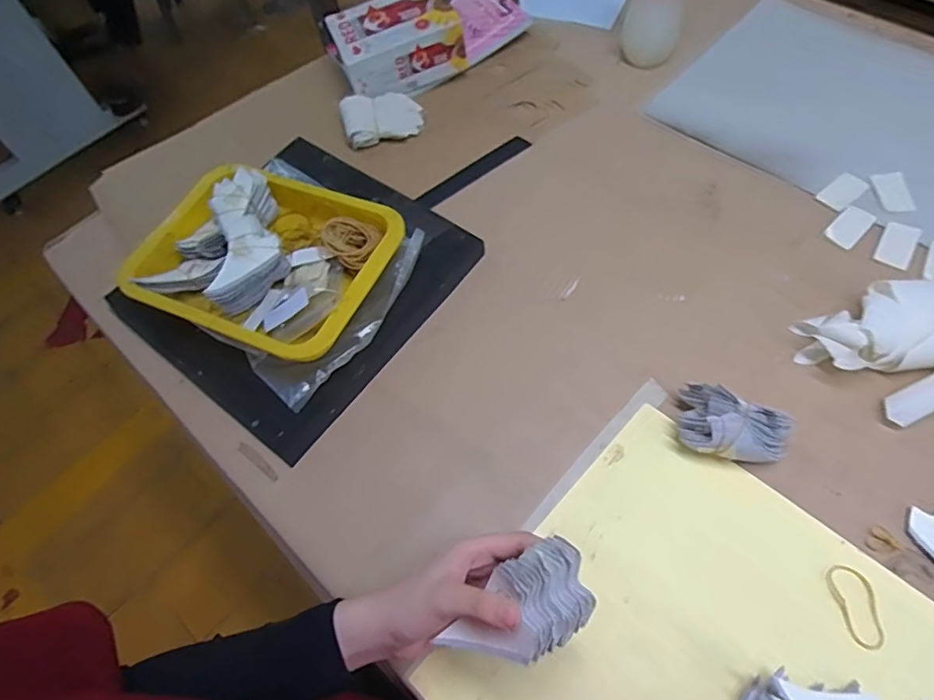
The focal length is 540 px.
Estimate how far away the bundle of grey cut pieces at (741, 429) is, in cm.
46.7
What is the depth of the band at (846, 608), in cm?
42.0
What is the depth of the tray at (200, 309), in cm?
57.2
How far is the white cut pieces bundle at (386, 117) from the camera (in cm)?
69.8
